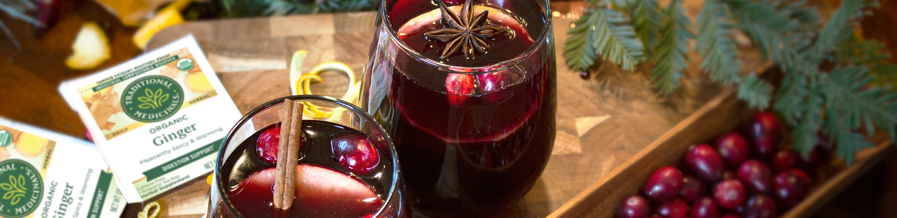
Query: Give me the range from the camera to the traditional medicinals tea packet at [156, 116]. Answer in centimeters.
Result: 35.0
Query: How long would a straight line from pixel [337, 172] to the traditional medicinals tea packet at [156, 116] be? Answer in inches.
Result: 5.2
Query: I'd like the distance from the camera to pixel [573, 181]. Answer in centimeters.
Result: 35.6
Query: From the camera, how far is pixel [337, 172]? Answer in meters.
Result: 0.255
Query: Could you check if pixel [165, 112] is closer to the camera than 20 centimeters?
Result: No
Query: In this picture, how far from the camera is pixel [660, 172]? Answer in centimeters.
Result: 36.8
